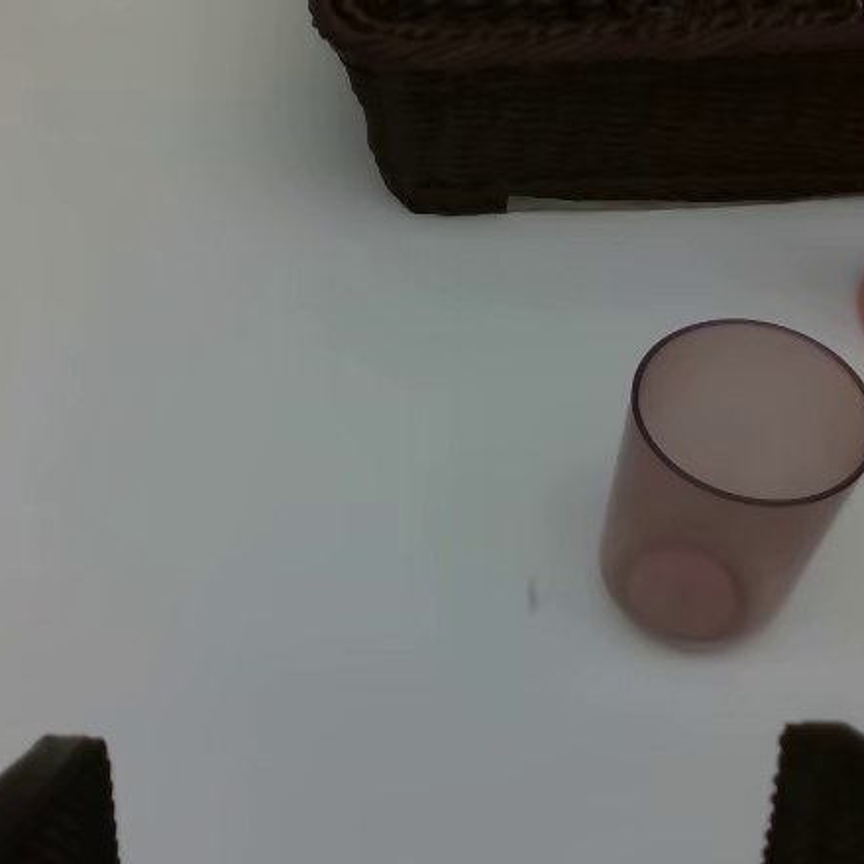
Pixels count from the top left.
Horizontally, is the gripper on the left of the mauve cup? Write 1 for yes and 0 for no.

1

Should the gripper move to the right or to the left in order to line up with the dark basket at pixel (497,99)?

right

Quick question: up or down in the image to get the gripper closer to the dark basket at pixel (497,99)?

up

